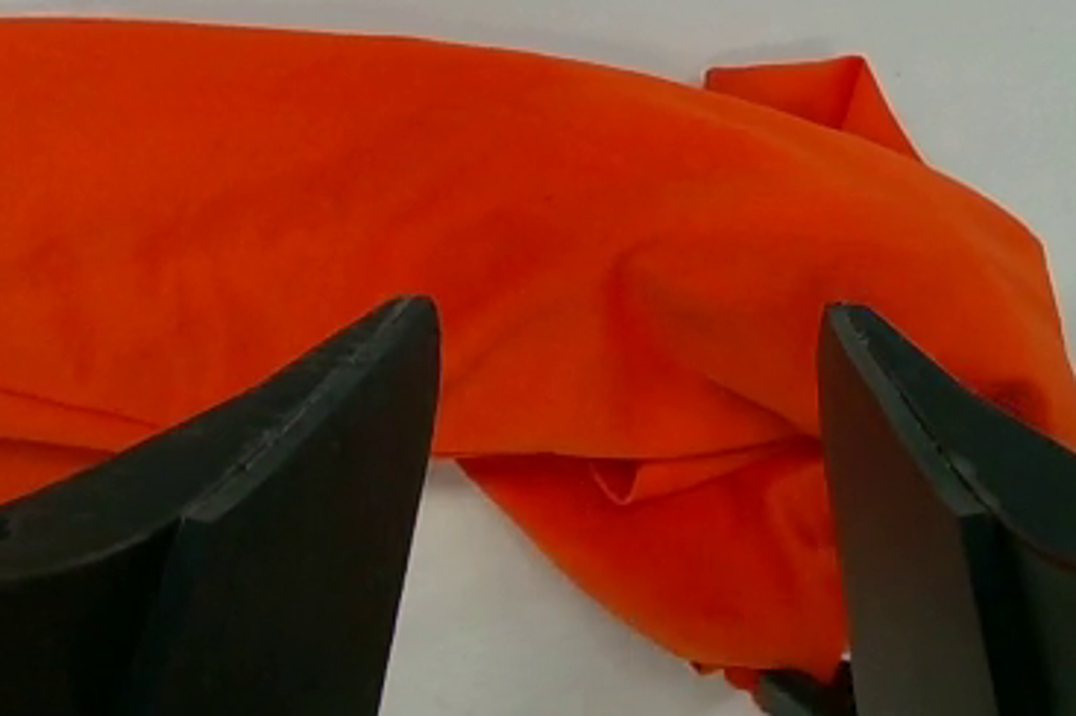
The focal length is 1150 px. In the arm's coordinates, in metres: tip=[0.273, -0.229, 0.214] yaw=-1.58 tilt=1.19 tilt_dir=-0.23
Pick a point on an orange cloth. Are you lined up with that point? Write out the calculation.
Orange cloth: pixel (36, 236)
Spot straight below the gripper: (310, 412)
Gap right in the picture ≈ -0.072 m
Gap up in the picture ≈ 0.037 m
Picture right, in the arm's axes = (cos(yaw), sin(yaw)) = (cos(-1.58), sin(-1.58)) = (-0.009, -1.000)
Picture up, in the arm's axes = (-sin(yaw), cos(yaw)) = (1.000, -0.009)
Move = gap right × picture right + gap up × picture up = -0.072 × (-0.009, -1.000) + 0.037 × (1.000, -0.009) = (0.038, 0.072) m
Goal = tip + move = (0.273, -0.229) + (0.038, 0.072) = (0.311, -0.157) m
Distance to move = √(0.038² + 0.072²) = 0.081 m
Lined up (within 0.02 m)? 0.081 ≥ 0.02, so no
